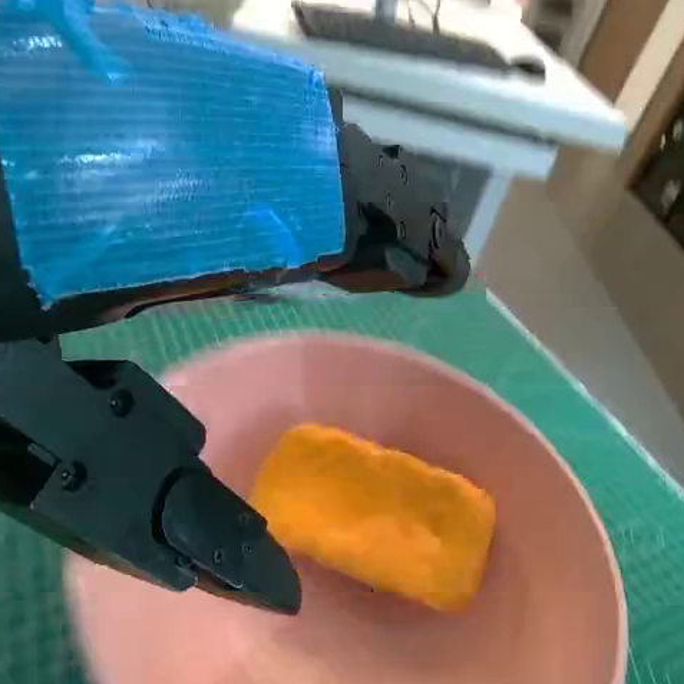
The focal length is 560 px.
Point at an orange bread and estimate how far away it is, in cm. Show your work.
Location: (379, 515)
Opposite edges: (263, 466), (484, 560)
Apparent size = √((484 − 263)² + (560 − 466)²) = 240 px
Real size ≈ 11.3 cm
Distance from the camera = focal length × real size / apparent size = 560 × 11.3 / 240 = 26.4 cm
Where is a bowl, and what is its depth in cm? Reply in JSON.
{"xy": [544, 620], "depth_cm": 22.7}
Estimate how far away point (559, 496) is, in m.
0.25
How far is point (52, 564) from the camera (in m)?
0.26
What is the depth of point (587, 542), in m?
0.23
